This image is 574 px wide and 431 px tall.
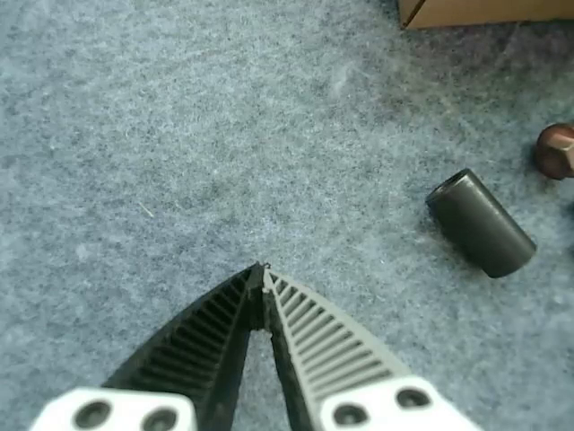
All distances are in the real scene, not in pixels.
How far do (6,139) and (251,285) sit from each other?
0.327ft

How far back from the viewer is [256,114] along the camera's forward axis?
143 mm

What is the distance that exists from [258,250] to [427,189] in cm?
6.3

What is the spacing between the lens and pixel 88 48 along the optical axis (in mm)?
143

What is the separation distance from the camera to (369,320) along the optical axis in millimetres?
137

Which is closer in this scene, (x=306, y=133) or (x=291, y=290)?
(x=291, y=290)

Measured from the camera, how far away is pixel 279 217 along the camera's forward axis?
140 mm

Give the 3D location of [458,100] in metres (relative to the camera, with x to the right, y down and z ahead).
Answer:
(0.062, -0.042, 0.147)

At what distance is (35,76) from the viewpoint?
0.464 ft

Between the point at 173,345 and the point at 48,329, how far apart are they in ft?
0.211

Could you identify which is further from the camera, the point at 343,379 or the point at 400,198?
the point at 400,198

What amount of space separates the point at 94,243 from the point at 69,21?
80 mm

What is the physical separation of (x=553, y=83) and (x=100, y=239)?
0.172 metres

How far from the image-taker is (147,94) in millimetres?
142

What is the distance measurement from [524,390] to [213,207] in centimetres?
12.2

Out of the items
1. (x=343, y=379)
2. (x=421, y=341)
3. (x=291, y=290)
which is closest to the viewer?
(x=343, y=379)

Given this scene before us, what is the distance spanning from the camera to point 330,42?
14.7 cm

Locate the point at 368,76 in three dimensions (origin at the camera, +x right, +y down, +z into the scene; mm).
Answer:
(29, -50, 146)

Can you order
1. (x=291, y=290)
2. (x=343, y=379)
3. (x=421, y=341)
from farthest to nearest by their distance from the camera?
1. (x=421, y=341)
2. (x=291, y=290)
3. (x=343, y=379)

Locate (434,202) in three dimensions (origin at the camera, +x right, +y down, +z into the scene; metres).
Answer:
(0.048, -0.004, 0.133)

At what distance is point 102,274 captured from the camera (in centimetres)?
13.5

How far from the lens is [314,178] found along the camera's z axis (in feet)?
0.464

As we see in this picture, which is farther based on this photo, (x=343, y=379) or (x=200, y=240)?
(x=200, y=240)
